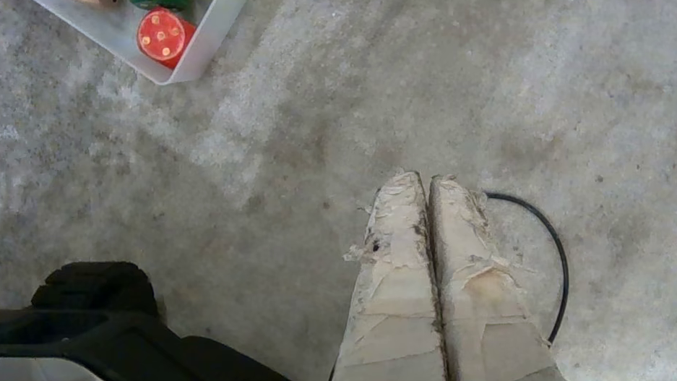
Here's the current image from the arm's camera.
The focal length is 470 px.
What is the depth value of the surface at (209, 17)? (Unit: centimetres) -> 47 centimeters
In three-dimensional space, how far apart are the surface at (483, 153) and the surface at (187, 14)? (Unit: centimetres) -> 34 centimeters
Depth of the surface at (417, 66) from the viewer? (Unit: centimetres) -> 49 centimeters
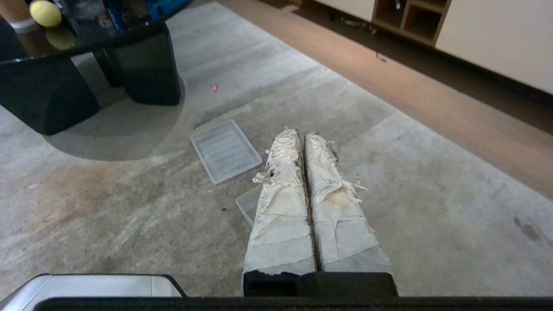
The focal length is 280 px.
What is the depth value of the box at (247, 203)? (Unit: centimetres) -> 86 centimeters
In three-dimensional space, how far apart are the surface at (443, 138) and the box at (247, 203)? (Unit: centimetres) -> 75 centimeters
Depth of the surface at (67, 268) from the viewer? (Unit: centimetres) -> 75 centimeters
